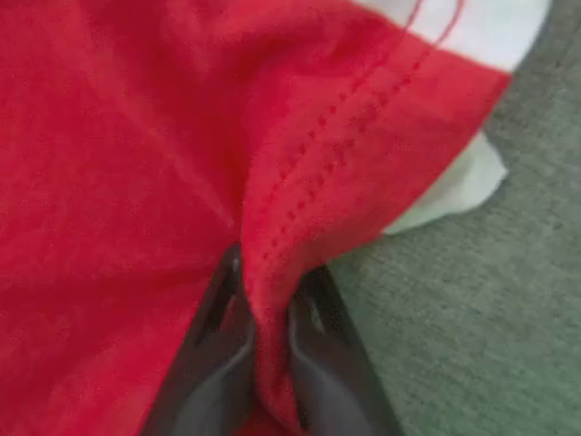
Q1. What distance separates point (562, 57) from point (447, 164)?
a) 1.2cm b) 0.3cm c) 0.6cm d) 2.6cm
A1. d)

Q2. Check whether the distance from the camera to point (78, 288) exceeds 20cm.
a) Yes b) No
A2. b)

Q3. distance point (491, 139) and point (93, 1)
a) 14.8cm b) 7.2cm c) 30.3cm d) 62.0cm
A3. b)

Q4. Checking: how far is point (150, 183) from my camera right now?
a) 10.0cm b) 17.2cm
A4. a)

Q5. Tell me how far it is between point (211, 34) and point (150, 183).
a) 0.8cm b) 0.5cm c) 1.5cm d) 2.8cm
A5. d)

